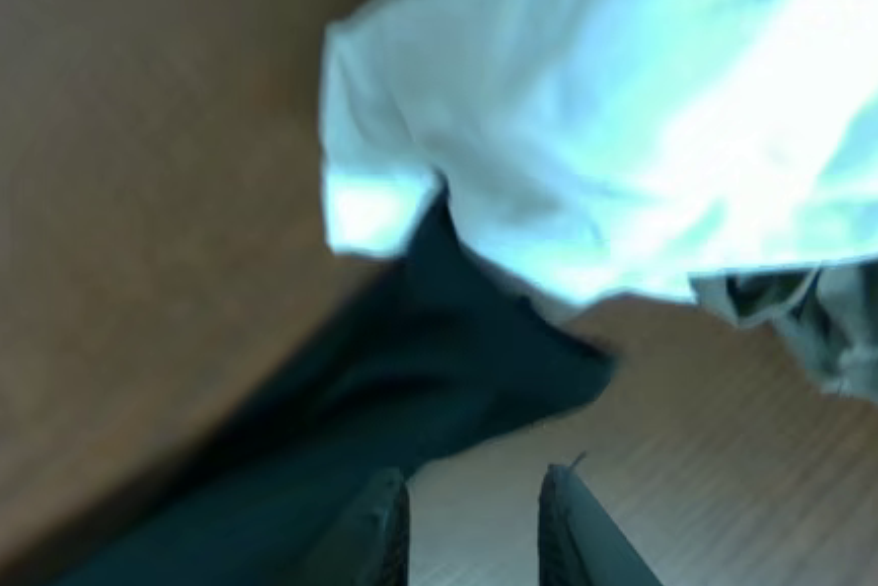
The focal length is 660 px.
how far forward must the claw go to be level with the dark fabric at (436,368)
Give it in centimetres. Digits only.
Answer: 13.8
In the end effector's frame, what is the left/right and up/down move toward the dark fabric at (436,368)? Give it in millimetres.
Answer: 15 to the left, 62 down
